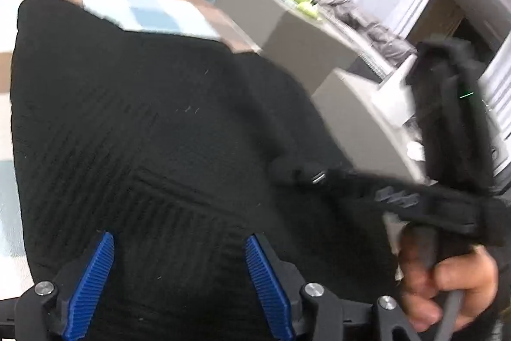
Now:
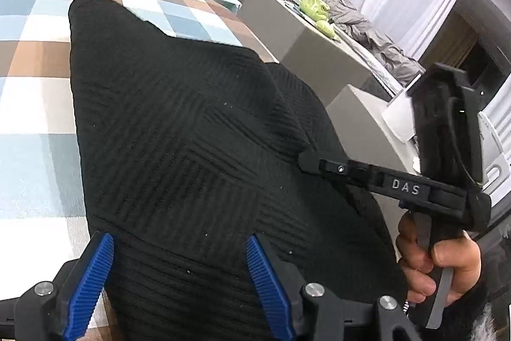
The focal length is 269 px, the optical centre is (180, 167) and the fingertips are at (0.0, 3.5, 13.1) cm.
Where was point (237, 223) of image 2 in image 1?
[209, 252]
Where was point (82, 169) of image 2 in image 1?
[20, 207]
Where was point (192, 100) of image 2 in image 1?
[150, 107]
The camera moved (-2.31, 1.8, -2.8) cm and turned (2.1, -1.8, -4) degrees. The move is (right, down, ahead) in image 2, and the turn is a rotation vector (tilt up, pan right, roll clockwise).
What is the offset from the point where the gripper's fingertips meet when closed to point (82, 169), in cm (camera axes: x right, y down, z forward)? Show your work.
In image 1: (20, 207)
Lens distortion: too large to triangulate
Depth ≈ 15.2 cm
Right of the camera ≈ -5.8 cm
Down from the camera ≈ 0.1 cm
Offset = (right, down, depth) - fingertips = (-5.8, 0.1, 15.2) - (0.0, 3.5, 13.1) = (-5.8, -3.4, 2.1) cm
Between the fingers? no
